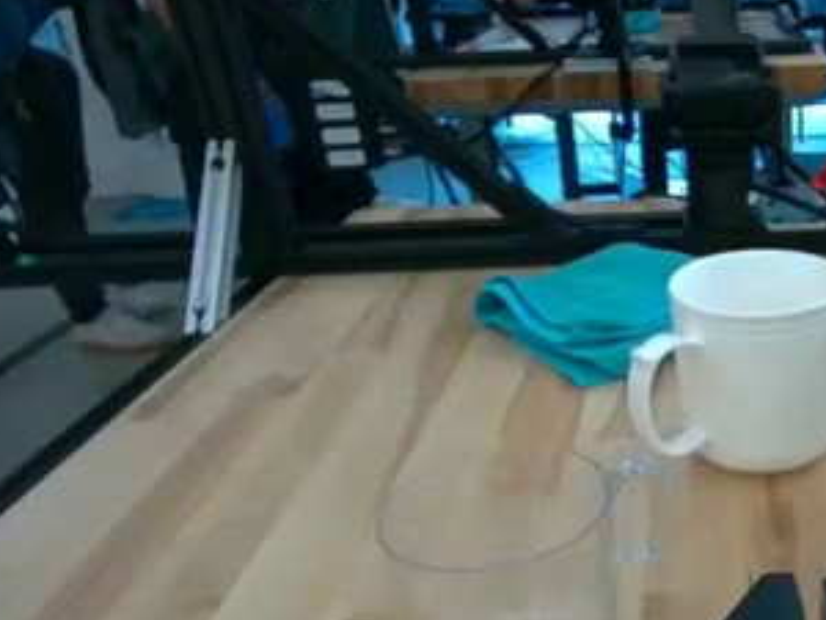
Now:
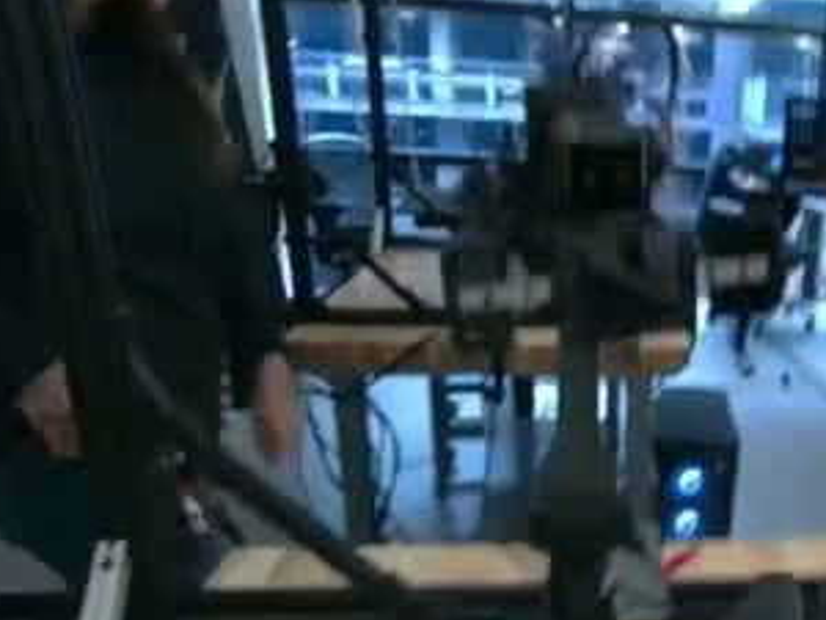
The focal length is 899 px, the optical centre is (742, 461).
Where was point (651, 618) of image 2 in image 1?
[803, 227]
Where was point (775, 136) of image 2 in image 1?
out of view
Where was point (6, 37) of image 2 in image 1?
out of view
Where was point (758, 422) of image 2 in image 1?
out of view
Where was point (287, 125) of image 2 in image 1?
out of view
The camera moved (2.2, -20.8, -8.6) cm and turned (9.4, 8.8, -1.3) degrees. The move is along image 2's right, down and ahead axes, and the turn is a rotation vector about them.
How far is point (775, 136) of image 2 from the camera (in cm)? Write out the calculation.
Same point in image 1: out of view, so can't triangulate
Estimated depth ≈ 451.2 cm
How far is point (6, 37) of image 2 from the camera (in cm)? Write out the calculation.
Same point in image 1: out of view, so can't triangulate
Estimated depth ≈ 55.8 cm
